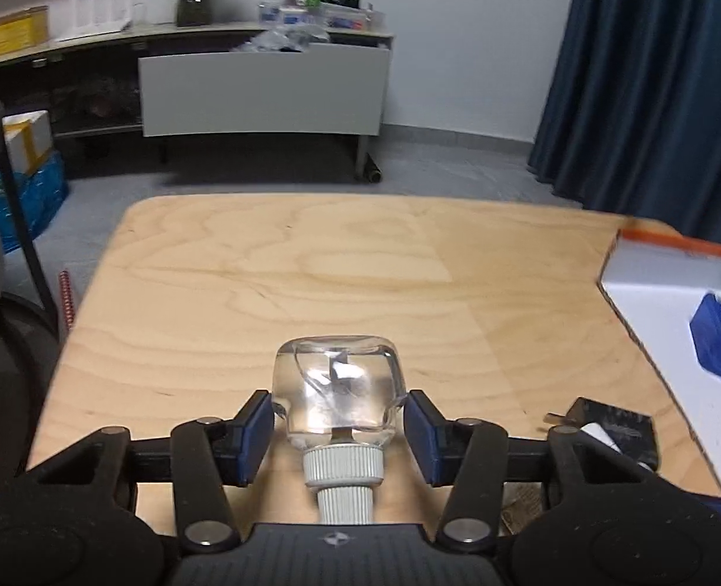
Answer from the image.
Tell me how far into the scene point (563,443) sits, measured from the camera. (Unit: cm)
8.7
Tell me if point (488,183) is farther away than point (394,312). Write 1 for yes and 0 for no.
1
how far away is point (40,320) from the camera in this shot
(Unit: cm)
61.6
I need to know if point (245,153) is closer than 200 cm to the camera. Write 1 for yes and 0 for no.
1
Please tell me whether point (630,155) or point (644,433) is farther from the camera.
point (630,155)
